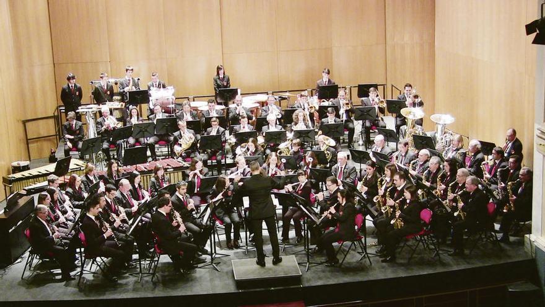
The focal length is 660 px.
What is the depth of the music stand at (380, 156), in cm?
1101.2
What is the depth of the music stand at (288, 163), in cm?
1124.2
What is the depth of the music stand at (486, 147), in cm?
1189.8
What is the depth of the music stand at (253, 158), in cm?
1141.4
